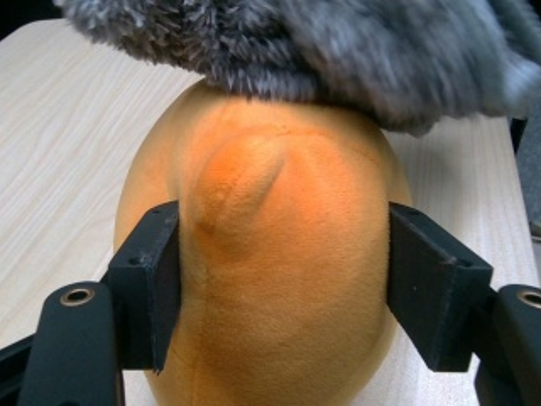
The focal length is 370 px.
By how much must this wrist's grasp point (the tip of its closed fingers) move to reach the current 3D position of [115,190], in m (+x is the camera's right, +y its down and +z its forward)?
(-0.115, -0.017, 0.145)

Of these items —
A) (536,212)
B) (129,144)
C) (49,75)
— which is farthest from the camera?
(536,212)

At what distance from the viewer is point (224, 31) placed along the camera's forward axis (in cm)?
9.1

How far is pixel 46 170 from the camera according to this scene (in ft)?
0.94

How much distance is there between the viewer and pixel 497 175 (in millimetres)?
222

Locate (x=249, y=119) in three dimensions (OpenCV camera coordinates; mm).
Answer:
(-5, -19, 84)

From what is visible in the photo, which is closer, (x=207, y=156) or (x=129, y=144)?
(x=207, y=156)

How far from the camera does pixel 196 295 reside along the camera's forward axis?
8.2 cm

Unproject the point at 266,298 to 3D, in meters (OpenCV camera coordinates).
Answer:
(-0.001, 0.021, 0.079)

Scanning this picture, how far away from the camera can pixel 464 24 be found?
0.10 m

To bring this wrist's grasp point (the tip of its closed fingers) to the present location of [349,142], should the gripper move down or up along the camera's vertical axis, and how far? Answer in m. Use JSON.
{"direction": "up", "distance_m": 0.022}

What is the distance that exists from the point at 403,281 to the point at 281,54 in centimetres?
6.1

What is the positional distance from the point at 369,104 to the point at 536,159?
1244 mm

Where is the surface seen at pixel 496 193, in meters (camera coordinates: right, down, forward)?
(0.127, -0.005, 0.214)

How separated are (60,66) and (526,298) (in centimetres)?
47.7

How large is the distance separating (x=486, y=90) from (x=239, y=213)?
8.8 centimetres

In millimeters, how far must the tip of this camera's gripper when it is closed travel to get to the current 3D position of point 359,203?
35

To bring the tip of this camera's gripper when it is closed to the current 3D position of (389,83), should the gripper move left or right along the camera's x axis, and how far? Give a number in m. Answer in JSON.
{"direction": "right", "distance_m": 0.032}

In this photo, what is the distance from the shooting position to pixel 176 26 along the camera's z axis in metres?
0.10

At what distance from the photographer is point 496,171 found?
22.4cm

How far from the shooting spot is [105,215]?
244 millimetres

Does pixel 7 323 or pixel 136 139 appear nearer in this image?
pixel 7 323

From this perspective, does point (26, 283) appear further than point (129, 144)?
No

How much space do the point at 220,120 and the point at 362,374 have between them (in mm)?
71

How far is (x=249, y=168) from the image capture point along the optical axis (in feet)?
0.24

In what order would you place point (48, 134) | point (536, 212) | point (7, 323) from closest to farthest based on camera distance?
point (7, 323) → point (48, 134) → point (536, 212)

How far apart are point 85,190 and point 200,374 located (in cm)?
22.3
